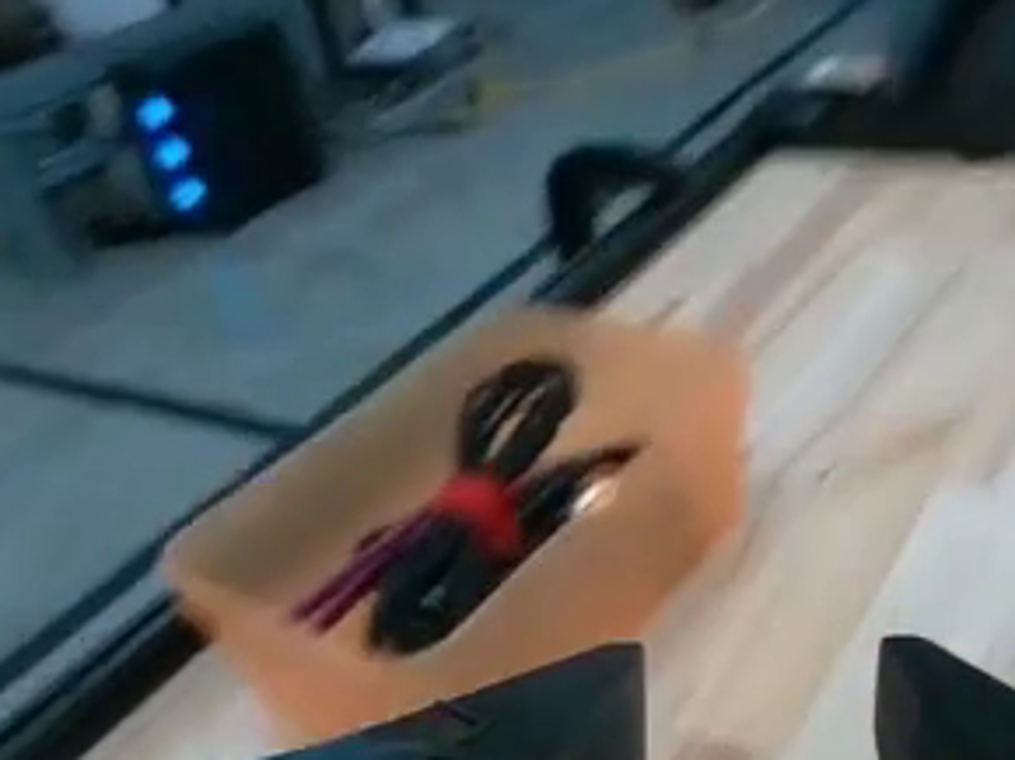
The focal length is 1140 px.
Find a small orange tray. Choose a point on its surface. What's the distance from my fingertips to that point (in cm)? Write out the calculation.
Where the fingertips would meet: pixel (757, 693), depth ≈ 11.0 cm
Small orange tray: pixel (677, 453), depth ≈ 38.9 cm
Ahead = object depth - fingertip depth = 38.9 - 11.0 = 27.9 cm
Right of the fingertips ≈ -0.1 cm
Down from the fingertips ≈ -3.3 cm
Distance = √(ahead² + right² + down²) = √(27.9² + (-0.1)² + (-3.3)²) = 28.1 cm
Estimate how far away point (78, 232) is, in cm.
367.6
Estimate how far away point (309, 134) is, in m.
3.709
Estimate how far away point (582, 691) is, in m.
0.092
